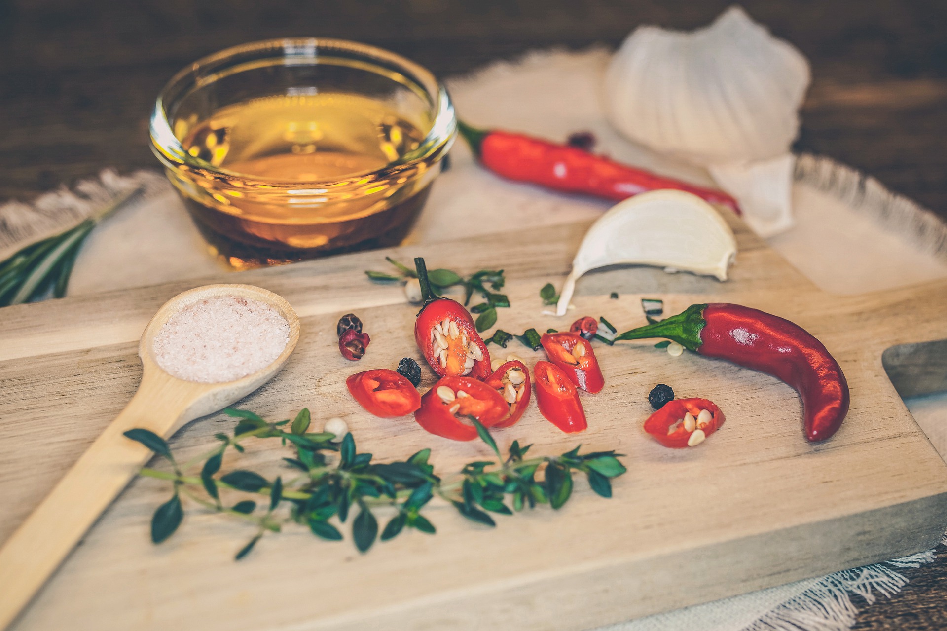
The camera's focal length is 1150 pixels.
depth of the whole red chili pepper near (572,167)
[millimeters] about 309 mm
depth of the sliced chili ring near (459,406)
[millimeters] about 225 mm
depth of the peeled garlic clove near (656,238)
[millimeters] about 263 mm
